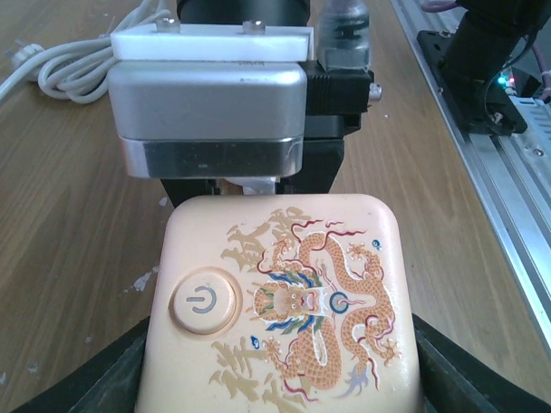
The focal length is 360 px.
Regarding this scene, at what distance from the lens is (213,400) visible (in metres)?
0.062

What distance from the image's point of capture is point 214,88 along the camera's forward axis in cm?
7.2

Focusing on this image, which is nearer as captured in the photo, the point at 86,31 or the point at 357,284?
the point at 357,284

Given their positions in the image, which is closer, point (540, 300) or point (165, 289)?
point (165, 289)

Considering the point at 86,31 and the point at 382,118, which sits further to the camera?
the point at 86,31

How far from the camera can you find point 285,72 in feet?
0.236

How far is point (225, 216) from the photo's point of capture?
8.4cm

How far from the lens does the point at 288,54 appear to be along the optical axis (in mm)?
74

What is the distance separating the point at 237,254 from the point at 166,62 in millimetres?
43

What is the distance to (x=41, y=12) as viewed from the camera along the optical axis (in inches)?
17.14

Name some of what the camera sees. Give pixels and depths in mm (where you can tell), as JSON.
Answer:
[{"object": "coiled white cable", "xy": [72, 66]}, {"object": "silver box", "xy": [208, 107], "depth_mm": 74}]

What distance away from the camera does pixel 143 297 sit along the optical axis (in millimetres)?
221

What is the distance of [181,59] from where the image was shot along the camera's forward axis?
0.240 feet

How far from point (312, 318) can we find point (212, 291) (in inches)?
0.83

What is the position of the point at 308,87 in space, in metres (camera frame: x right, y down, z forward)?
(0.007, -0.027, 0.080)

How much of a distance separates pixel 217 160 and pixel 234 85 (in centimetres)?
1.7

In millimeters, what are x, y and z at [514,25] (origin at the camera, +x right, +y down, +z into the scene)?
(223, -169, 328)

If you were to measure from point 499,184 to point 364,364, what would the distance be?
31.0 cm
